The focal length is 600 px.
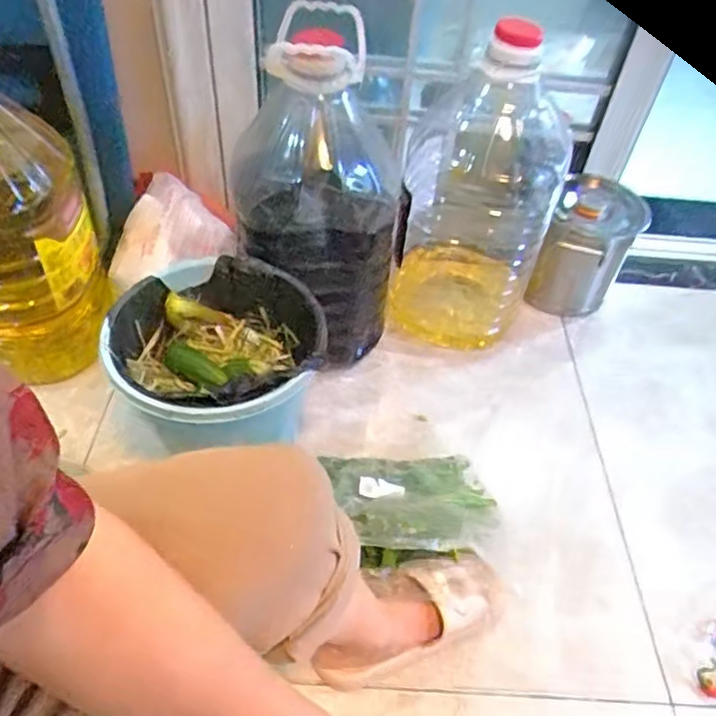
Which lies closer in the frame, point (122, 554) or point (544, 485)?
point (122, 554)

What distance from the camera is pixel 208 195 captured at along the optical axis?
1185mm

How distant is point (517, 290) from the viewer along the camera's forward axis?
98.4 centimetres

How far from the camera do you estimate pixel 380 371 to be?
1.031 meters

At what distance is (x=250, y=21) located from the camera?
1064mm

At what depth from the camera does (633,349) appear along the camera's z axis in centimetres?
111.1

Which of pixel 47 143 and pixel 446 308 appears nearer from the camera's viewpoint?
pixel 47 143

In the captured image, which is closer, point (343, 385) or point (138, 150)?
point (343, 385)

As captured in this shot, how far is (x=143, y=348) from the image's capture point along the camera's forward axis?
78.2 cm

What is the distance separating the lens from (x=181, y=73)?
44.00 inches

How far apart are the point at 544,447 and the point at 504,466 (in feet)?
0.246

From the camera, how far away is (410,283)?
1.133m

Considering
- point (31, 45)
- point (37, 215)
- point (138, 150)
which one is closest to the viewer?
point (37, 215)

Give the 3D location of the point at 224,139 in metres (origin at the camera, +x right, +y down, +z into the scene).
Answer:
(-0.258, -0.422, 1.156)

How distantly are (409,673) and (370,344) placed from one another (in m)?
0.511

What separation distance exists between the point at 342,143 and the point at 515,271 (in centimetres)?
33.6

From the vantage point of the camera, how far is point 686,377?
1066mm

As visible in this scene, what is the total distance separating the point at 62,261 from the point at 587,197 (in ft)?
2.962

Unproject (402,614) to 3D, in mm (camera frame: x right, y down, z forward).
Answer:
(51, 290, 674)

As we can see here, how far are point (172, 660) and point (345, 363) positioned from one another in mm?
737

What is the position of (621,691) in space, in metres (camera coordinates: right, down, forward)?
(0.319, 0.404, 0.724)

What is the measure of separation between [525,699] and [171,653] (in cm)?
56.7

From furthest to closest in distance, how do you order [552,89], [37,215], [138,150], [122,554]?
1. [138,150]
2. [552,89]
3. [37,215]
4. [122,554]
